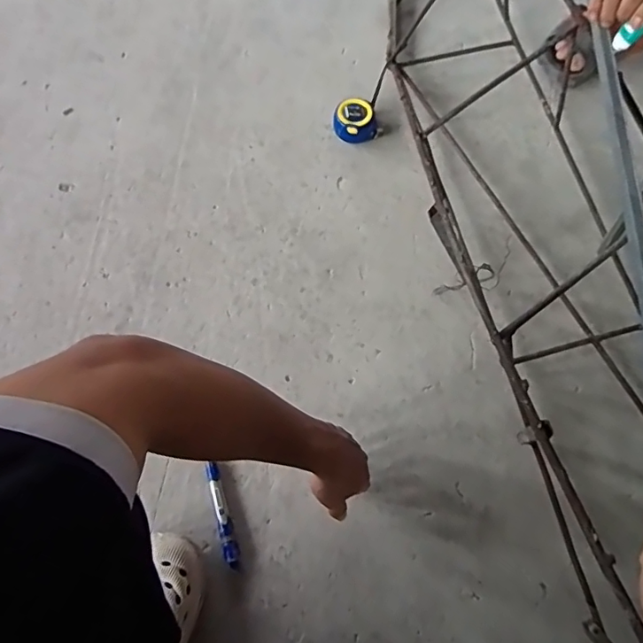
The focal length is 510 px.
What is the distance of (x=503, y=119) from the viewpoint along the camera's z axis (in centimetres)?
87.8

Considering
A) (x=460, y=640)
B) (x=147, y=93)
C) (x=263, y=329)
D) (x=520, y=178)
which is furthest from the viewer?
(x=147, y=93)

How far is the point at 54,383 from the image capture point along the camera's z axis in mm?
271

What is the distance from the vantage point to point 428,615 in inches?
24.66

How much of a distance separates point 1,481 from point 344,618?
527 mm

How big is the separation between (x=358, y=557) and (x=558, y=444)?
0.318 m

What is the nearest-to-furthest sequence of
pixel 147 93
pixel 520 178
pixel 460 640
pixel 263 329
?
1. pixel 460 640
2. pixel 263 329
3. pixel 520 178
4. pixel 147 93

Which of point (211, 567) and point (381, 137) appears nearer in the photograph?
point (211, 567)

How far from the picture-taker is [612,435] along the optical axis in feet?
2.271

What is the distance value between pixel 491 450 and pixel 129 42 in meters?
0.961

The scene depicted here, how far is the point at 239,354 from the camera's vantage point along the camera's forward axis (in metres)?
0.740

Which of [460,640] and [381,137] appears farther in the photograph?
[381,137]

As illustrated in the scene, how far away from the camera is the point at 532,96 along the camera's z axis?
0.876 meters

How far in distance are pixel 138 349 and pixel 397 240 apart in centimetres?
54.0

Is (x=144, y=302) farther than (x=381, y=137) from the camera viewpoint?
No

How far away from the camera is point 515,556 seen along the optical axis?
0.636 m

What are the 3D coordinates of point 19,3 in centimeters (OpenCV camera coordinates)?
(-58.9, -62.0, 99.6)

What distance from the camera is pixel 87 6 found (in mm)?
999

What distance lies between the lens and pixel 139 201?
0.836 metres

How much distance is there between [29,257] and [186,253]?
0.791 ft

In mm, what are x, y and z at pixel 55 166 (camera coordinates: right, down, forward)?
(-447, -259, 856)

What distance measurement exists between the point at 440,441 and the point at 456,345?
0.460ft

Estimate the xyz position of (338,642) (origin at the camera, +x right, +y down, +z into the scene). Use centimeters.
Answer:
(2.1, 38.6, 61.3)
